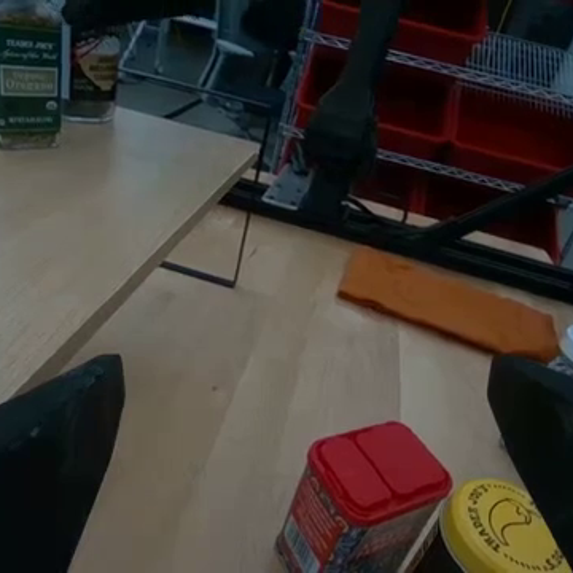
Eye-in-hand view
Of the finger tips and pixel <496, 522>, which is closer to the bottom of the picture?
Pixel <496, 522> is nearer the bottom of the picture than the finger tips.

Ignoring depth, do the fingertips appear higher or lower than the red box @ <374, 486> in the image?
In the image, the fingertips appear higher than the red box @ <374, 486>.

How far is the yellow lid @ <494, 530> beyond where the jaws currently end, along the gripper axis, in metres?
Close to 0.057 metres.

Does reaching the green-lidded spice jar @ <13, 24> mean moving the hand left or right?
Left.

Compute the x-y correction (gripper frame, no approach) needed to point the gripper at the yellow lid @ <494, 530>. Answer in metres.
Aligning the claw with the yellow lid @ <494, 530> in the end effector's frame takes 0.079 metres right and 0.098 metres down.

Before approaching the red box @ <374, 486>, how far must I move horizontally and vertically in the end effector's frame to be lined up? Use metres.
To center the red box @ <374, 486> on the tool axis, the gripper moves 0.041 metres right and 0.111 metres down.

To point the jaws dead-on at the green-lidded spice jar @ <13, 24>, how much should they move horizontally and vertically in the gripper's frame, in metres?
The gripper should go 0.159 metres left and 0.101 metres up.

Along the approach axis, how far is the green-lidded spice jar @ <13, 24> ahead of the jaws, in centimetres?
24.2 centimetres forward.

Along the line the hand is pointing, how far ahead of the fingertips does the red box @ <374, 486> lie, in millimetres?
Estimated 97 millimetres.

